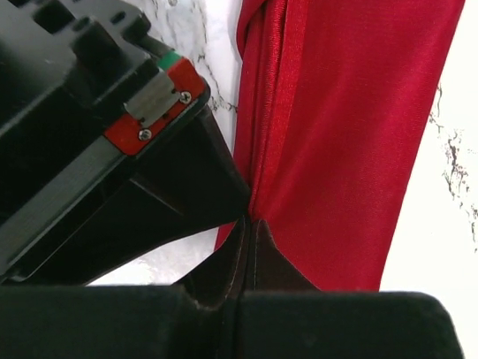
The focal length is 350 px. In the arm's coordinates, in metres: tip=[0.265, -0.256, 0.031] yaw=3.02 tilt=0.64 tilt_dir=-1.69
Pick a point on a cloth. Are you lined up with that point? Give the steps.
Cloth: at (343, 46)
Spot straight below the gripper: (254, 218)
Gap right in the image ≈ 0.037 m
Gap up in the image ≈ 0.074 m
Image right, in the arm's axes = (cos(yaw), sin(yaw)) = (cos(3.02), sin(3.02)) = (-0.993, 0.121)
Image up, in the arm's axes = (-sin(yaw), cos(yaw)) = (-0.121, -0.993)
Move = gap right · image right + gap up · image up = 0.037 · (-0.993, 0.121) + 0.074 · (-0.121, -0.993) = (-0.046, -0.069) m
Goal = tip + move = (0.265, -0.256) + (-0.046, -0.069) = (0.219, -0.325) m
Length of the move = √((-0.046)² + (-0.069)²) = 0.083 m
Lined up (within 0.02 m)? 0.083 ≥ 0.02, so no
